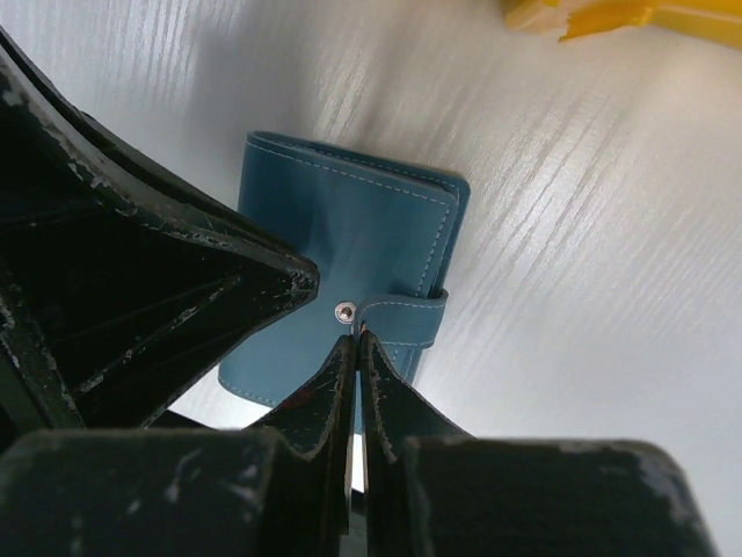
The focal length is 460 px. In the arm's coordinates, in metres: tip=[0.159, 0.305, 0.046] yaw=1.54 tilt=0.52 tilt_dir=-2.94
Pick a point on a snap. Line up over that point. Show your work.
Snap: at (346, 311)
Spot straight below the gripper: (365, 324)
Error right in the image ≈ -0.008 m
Error up in the image ≈ 0.003 m
Image right, in the arm's axes = (cos(yaw), sin(yaw)) = (cos(1.54), sin(1.54)) = (0.031, 1.000)
Image up, in the arm's axes = (-sin(yaw), cos(yaw)) = (-1.000, 0.031)
Move = error right × image right + error up × image up = -0.008 × (0.031, 1.000) + 0.003 × (-1.000, 0.031) = (-0.003, -0.008) m
Goal = tip + move = (0.159, 0.305) + (-0.003, -0.008) = (0.156, 0.297) m
Length of the move = √((-0.003)² + (-0.008)²) = 0.009 m
Already lined up (within 0.02 m)? 0.009 < 0.02, so yes
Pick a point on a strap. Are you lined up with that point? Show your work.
Strap: at (410, 323)
Spot straight below the gripper: (365, 324)
Error right in the image ≈ 0.016 m
Error up in the image ≈ 0.000 m
Image right, in the arm's axes = (cos(yaw), sin(yaw)) = (cos(1.54), sin(1.54)) = (0.031, 1.000)
Image up, in the arm's axes = (-sin(yaw), cos(yaw)) = (-1.000, 0.031)
Move = error right × image right + error up × image up = 0.016 × (0.031, 1.000) + 0.000 × (-1.000, 0.031) = (0.000, 0.016) m
Goal = tip + move = (0.159, 0.305) + (0.000, 0.016) = (0.159, 0.321) m
Length of the move = √(0.000² + 0.016²) = 0.016 m
Lined up (within 0.02 m)? 0.016 < 0.02, so yes
